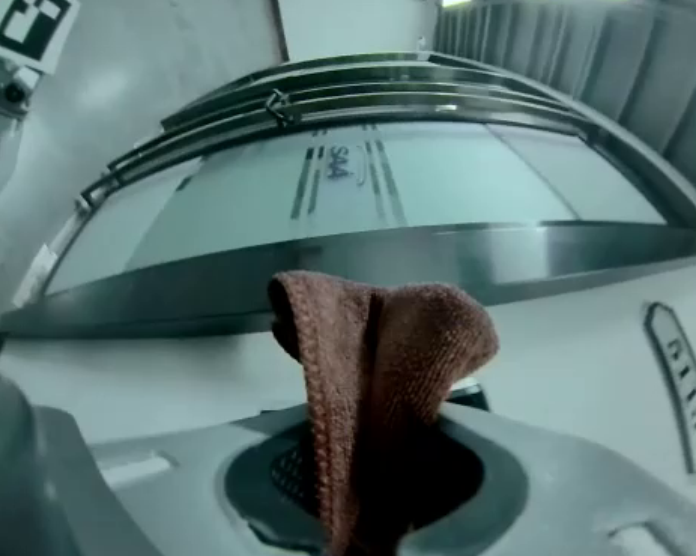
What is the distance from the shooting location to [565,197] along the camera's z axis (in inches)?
15.77

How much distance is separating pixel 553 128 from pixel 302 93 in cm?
116.3

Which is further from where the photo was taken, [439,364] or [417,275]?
[417,275]

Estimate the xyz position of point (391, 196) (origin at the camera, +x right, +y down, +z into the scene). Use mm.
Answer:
(89, -174, 457)

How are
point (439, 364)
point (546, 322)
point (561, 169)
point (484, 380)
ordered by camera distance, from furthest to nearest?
point (561, 169)
point (546, 322)
point (484, 380)
point (439, 364)

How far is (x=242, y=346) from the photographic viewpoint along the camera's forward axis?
0.741 feet

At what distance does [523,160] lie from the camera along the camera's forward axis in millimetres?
523

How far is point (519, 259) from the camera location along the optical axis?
0.212 m

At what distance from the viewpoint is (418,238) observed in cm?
24.8

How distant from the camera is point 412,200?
1.446ft

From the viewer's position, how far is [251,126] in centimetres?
81.1

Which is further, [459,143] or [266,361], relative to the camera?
[459,143]

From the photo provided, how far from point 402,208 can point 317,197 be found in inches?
7.41

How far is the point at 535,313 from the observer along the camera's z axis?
207mm

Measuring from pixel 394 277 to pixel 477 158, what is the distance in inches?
22.10

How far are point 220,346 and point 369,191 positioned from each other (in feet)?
1.334

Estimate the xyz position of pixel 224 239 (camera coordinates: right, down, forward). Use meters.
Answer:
(-0.257, -0.079, 0.451)

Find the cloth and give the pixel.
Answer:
[376,394]
